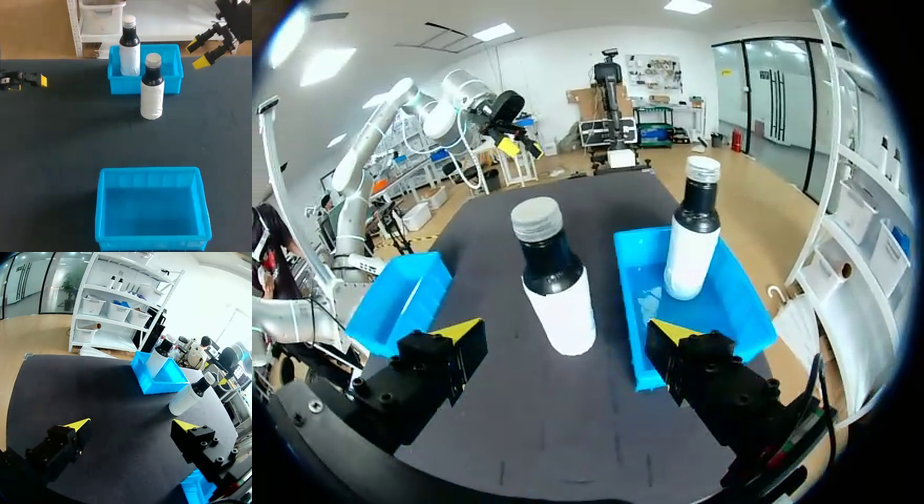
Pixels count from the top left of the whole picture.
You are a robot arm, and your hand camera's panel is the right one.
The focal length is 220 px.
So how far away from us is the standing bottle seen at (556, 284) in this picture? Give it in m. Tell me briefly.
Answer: Roughly 0.19m from the viewpoint.
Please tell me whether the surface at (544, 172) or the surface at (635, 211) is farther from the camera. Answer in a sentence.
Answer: The surface at (544, 172), it's more distant.
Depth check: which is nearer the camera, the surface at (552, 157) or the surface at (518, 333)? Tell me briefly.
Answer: the surface at (518, 333)
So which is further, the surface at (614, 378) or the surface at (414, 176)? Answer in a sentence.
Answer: My answer is the surface at (414, 176).
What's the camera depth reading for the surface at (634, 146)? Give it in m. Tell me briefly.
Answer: Roughly 3.38m from the viewpoint.
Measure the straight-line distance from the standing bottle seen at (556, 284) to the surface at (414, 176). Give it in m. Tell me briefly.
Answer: About 5.06m.
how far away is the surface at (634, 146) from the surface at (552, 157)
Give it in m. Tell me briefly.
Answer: Approximately 1.43m.
